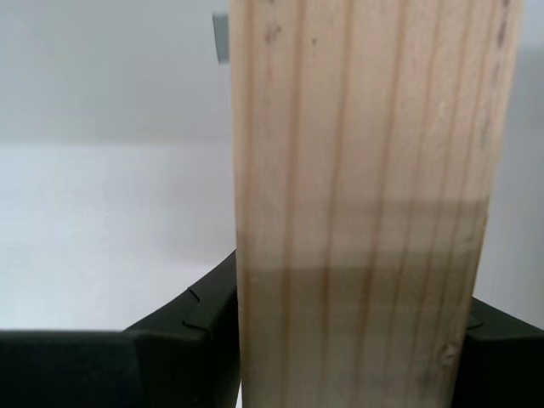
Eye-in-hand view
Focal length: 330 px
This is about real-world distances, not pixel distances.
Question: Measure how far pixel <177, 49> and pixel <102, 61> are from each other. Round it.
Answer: 4 cm

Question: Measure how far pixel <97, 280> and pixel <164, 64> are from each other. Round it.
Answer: 12 cm

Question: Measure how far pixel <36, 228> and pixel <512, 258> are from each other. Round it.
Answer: 28 cm

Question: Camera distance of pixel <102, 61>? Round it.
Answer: 17 cm

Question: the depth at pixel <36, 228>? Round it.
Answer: 18 cm

